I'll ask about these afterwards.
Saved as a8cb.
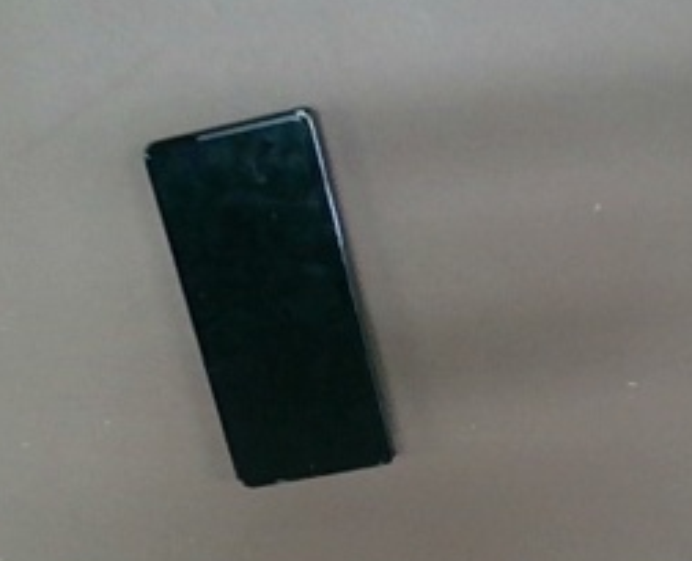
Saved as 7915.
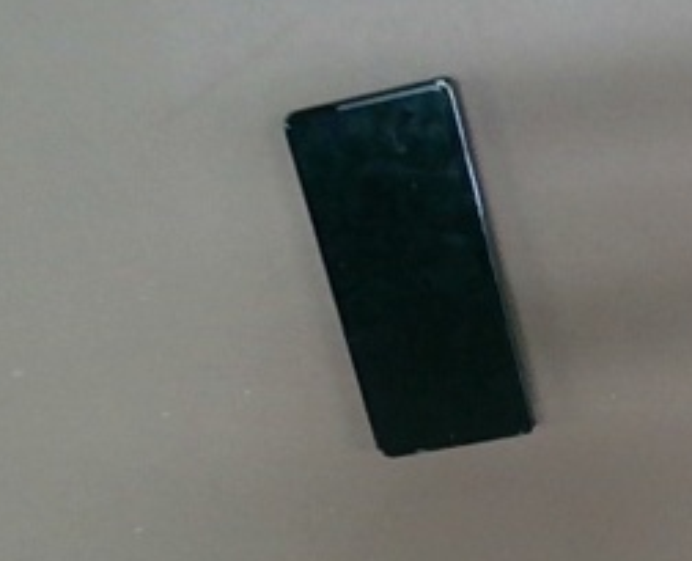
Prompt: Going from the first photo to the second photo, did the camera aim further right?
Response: no

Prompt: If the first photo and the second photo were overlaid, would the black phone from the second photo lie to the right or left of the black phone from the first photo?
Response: right

